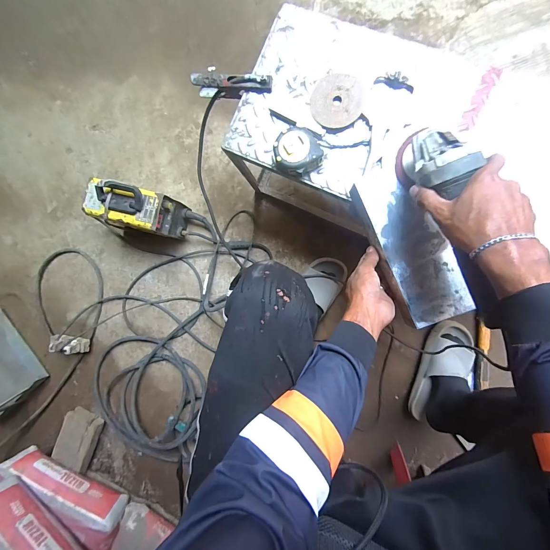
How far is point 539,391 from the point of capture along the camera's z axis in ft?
0.81

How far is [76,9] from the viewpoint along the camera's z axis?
928mm

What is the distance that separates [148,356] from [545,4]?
58.47 inches

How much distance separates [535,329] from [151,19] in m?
1.34

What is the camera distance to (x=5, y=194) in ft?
3.36

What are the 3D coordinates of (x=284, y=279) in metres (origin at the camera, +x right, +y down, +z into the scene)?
(0.012, 0.006, 0.341)

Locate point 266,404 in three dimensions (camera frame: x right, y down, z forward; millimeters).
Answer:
(-10, 147, 319)

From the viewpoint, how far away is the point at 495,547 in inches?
10.80

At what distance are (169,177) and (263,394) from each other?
804mm

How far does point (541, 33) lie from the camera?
73.8cm

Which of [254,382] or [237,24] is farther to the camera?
[237,24]

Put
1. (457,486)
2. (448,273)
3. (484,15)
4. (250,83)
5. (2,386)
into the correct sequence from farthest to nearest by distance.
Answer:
(2,386), (484,15), (250,83), (448,273), (457,486)

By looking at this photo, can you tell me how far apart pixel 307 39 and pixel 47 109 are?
955 millimetres

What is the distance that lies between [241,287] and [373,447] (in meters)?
0.75

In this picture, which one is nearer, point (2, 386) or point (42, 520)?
point (42, 520)

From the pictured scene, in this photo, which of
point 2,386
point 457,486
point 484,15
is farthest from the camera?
point 2,386

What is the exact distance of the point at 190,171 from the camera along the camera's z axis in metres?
0.89

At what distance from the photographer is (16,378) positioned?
0.96 meters

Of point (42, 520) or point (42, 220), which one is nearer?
point (42, 520)

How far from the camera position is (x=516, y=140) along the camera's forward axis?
0.79 m

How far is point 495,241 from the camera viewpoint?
28.2 centimetres

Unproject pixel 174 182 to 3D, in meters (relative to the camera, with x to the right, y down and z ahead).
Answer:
(-0.324, -0.298, 0.903)

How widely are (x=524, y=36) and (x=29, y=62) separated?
1551 millimetres
